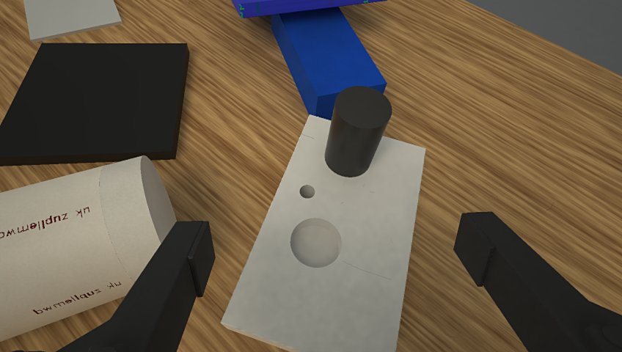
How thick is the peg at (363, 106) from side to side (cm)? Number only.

3

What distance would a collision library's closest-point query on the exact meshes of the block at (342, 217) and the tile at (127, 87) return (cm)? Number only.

7

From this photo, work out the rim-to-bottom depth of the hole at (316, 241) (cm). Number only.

1

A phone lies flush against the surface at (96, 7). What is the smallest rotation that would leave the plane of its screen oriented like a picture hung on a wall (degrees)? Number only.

90

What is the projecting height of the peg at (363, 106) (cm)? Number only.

4

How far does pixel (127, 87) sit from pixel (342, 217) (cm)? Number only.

17

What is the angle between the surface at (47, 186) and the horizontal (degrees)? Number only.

29

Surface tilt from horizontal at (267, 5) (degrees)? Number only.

74

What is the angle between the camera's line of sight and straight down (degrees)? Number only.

32

